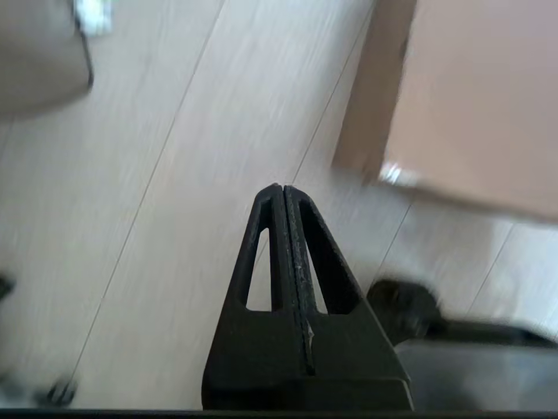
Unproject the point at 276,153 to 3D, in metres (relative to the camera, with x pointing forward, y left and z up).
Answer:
(0.624, 0.006, 0.091)

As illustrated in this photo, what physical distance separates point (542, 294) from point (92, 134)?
885 millimetres

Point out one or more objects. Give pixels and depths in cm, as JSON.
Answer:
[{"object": "shoebox", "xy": [493, 105], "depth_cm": 51.2}]

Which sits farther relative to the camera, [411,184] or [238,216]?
[238,216]

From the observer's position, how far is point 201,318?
0.65 m

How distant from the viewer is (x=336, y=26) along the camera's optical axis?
0.61 meters

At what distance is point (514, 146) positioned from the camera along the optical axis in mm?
522

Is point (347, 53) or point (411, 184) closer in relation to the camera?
point (411, 184)

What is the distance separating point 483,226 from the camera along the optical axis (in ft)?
2.39

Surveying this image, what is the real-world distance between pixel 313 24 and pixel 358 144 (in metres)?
0.21

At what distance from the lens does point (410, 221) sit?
697 millimetres

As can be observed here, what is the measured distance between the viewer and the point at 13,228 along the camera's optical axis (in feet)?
1.82

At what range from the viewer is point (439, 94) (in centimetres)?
49.1

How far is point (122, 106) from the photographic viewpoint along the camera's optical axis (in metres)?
0.56

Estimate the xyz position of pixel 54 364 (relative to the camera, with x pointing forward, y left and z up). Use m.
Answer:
(0.601, 0.378, -0.260)

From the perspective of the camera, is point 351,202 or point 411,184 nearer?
point 411,184

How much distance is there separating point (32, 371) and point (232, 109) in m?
0.55

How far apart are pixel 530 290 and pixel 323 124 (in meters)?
0.54
